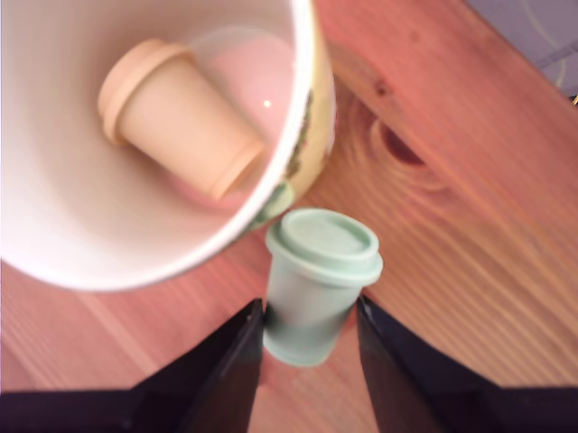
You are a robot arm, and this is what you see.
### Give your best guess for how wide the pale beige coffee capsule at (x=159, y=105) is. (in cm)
2.9 cm.

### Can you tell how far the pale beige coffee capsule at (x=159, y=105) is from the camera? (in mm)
114 mm.

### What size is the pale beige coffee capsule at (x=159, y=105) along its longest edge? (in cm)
4.6 cm.

